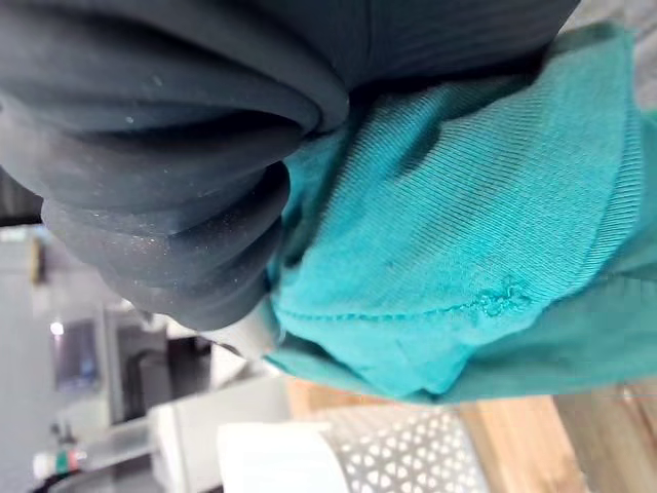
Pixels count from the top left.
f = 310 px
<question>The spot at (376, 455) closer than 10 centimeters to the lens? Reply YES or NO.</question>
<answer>NO</answer>
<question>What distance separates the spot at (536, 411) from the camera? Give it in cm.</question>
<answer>Roughly 24.9 centimeters.</answer>
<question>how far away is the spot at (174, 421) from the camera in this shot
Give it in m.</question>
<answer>The depth is 0.566 meters.</answer>
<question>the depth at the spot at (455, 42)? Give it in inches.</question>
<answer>I'd say 2.9 inches.</answer>
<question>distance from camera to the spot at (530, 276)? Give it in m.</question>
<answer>Its depth is about 0.079 meters.</answer>
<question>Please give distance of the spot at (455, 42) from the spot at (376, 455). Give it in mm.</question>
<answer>I'd say 244 millimeters.</answer>
